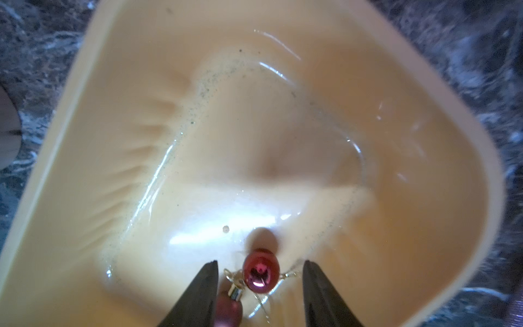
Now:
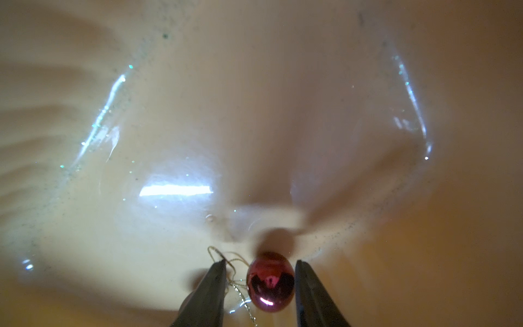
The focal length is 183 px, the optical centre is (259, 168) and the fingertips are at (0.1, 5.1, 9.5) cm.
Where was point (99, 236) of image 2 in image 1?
[154, 250]
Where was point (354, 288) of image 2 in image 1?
[338, 272]
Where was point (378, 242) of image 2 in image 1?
[352, 234]
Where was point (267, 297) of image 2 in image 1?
[258, 282]
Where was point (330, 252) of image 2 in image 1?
[319, 249]
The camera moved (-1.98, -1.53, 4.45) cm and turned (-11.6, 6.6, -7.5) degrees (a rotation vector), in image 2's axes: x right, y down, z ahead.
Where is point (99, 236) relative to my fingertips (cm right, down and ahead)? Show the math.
Same point in image 1: (154, 250)
Lens distortion: small, but non-square pixels can throw off triangulation
Depth by eye ≈ 10.0 cm
Right of the camera ≈ -8.7 cm
Down from the camera ≈ 3.5 cm
Offset = (right, down, depth) - fingertips = (-8.7, 3.5, 10.0) - (0.1, 5.1, 9.5) = (-8.8, -1.6, 0.5) cm
Is that point where the fingertips would close? no
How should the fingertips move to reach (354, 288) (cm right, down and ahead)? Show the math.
Same point in image 1: (338, 272)
Lens distortion: small
Corrected for the turn = (338, 272) rotated by (11.6, -6.6, 7.5) degrees = (298, 232)
Shift in x = 298 - 354 = -56 px
Pixels from centre = 298 - 259 = 39 px
Depth = (focal length * move right - pixels from centre * move ahead) / shift = (183 * (-1.98) - 39 * 4.45) / (-56) = (-362.34 - 173.55) / (-56) = -535.89 / (-56) = 9.6 cm
Right of the camera ≈ 5.0 cm
Down from the camera ≈ 5.9 cm
Offset = (right, down, depth) - fingertips = (5.0, 5.9, 9.6) - (0.1, 5.1, 9.5) = (4.9, 0.8, 0.1) cm
Is that point where the fingertips would close? maybe
